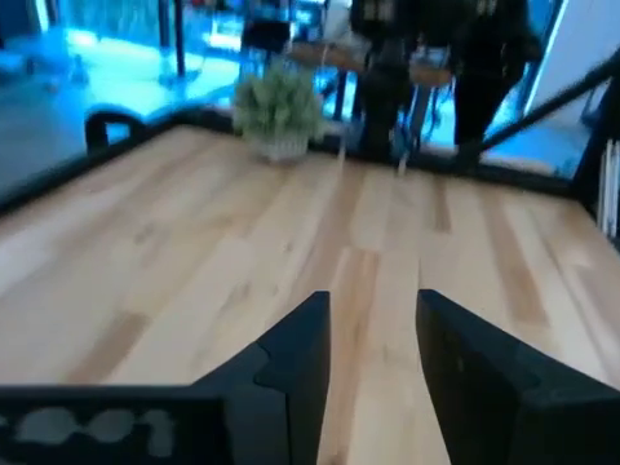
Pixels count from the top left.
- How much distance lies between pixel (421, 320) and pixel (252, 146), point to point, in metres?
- roughly 0.614 m
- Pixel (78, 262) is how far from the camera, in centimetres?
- The depth is 41.5 cm.
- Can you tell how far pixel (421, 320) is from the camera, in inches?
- Its depth is about 4.0 in.
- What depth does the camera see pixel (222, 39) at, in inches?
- Roughly 154.5 in from the viewpoint.
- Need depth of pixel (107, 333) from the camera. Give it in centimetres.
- Depth: 34.0 cm.
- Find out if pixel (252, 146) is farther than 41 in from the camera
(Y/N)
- N.
